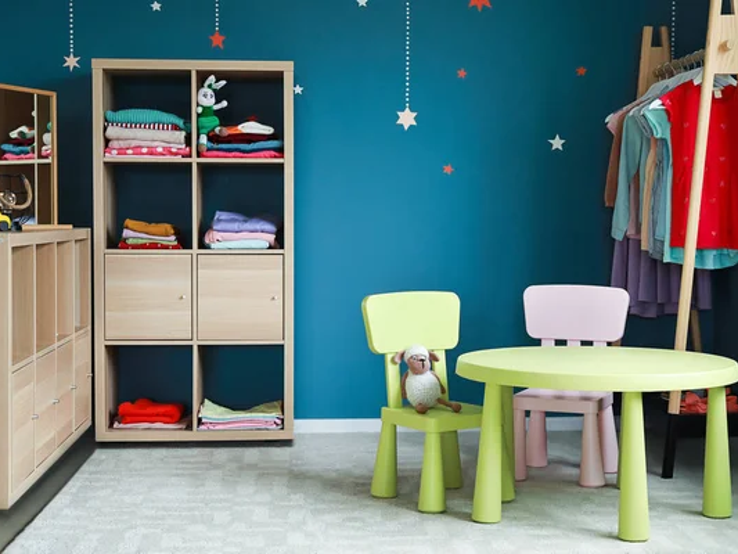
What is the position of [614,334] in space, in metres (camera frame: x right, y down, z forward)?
(0.94, 0.22, 3.79)

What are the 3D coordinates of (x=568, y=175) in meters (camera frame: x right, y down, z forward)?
(0.93, -0.47, 4.62)

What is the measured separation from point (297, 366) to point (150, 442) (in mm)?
744

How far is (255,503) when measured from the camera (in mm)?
3432

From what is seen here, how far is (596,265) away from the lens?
4641 mm

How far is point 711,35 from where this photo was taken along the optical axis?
3.72m

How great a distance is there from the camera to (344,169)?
15.0 ft

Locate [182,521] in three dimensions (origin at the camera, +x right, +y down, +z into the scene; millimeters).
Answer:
(-605, 792, 3219)

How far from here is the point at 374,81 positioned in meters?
4.56

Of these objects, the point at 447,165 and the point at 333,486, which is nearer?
the point at 333,486

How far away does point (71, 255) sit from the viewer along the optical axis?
13.2 ft

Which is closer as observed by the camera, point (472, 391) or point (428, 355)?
point (428, 355)

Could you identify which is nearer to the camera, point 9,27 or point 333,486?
point 333,486

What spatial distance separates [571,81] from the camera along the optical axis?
4.60 meters

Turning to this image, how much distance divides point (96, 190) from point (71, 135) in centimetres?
46

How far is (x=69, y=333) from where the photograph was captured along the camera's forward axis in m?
4.01

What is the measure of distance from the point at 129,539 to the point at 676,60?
10.0 ft

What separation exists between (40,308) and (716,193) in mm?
2652

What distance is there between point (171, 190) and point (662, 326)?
239cm

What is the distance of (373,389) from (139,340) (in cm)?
110

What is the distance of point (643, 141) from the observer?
13.6ft
